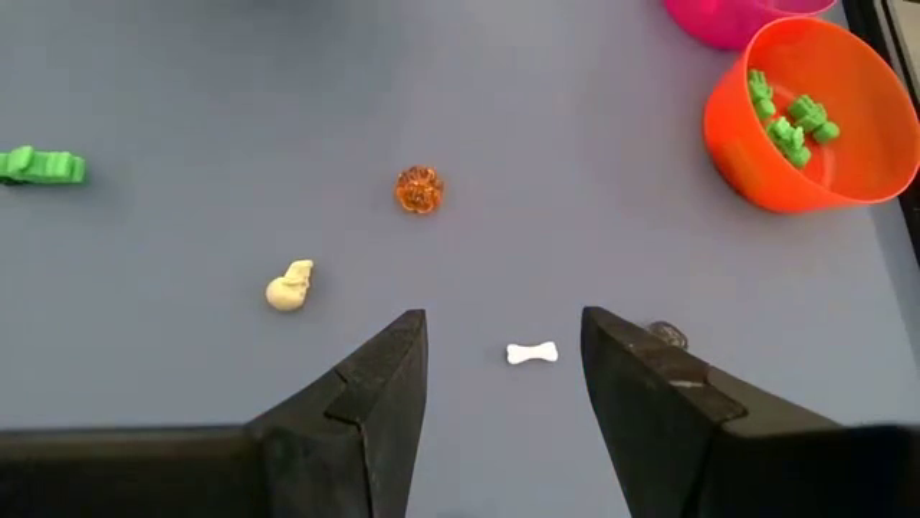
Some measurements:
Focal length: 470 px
### How should I move, left or right, to get my gripper in line with the pink bowl located at (723, 22)?
right

### Need to align with the white bone located at (522, 353): what's my horizontal and vertical correction? Give it in centimeters. Round it. Just the number. Use signs: + is right and down.
2, 6

### wrist camera vertical offset from the gripper's centerline to the orange bowl located at (815, 62)
Give it in centimeters. Round it. Just the number. Positive means down.
-7

### Does the orange bowl located at (815, 62) lie left or right of the jaws?
right

### Advance the TCP 50 centimetres along its approach direction: would it remain short of the pink bowl located at (723, 22)? Reply YES or NO.
NO

